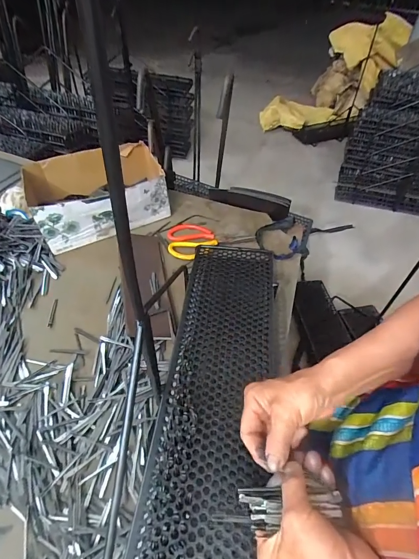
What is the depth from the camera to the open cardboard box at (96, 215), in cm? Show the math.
Opposite edges: (30, 212), (163, 171)
True size across the view ≈ 32.5 cm
Apparent size = √((163 - 30)² + (212 - 171)²) = 139 px
Focal length ≈ 320 px
Distance from the camera = focal length × true size / apparent size = 320 × 32.5 / 139 = 74.8 cm
